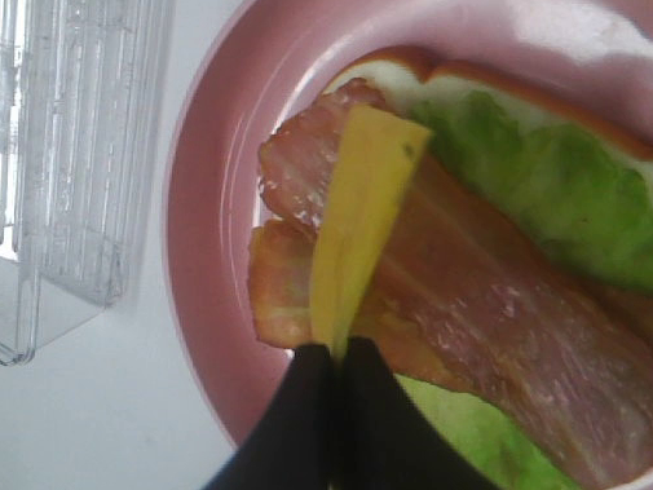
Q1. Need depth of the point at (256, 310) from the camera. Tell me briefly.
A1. The point at (256, 310) lies at roughly 8.4 in from the camera.

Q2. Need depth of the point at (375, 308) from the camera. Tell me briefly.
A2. The point at (375, 308) lies at roughly 7.6 in from the camera.

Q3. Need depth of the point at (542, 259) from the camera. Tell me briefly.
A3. The point at (542, 259) lies at roughly 6.6 in from the camera.

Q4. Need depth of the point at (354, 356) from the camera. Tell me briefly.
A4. The point at (354, 356) lies at roughly 4.4 in from the camera.

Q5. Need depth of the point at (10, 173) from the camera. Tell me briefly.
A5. The point at (10, 173) lies at roughly 12.3 in from the camera.

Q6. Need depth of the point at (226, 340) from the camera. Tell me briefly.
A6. The point at (226, 340) lies at roughly 9.6 in from the camera.

